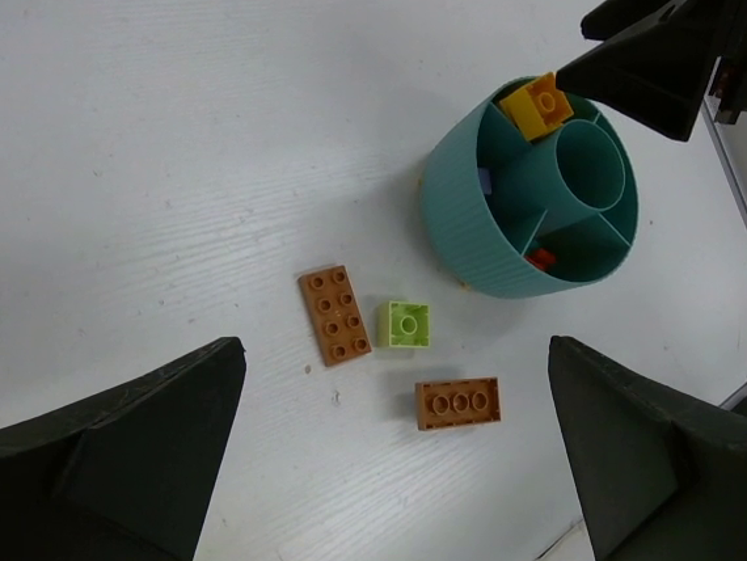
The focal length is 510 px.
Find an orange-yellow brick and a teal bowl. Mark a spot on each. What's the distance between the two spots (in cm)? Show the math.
Orange-yellow brick: pixel (537, 108), depth ~ 32.8 cm
Teal bowl: pixel (482, 244), depth ~ 33.3 cm
Difference in the image plane ~ 9.4 cm
Depth difference = 33.3 - 32.8 = 0.5 cm
Total distance = sqrt(difference in the image plane**2 + depth difference**2) = sqrt(9.4**2 + 0.5**2) = 9.4 cm
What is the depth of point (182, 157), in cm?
32.6
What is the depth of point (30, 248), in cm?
28.0
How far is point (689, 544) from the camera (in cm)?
7.5
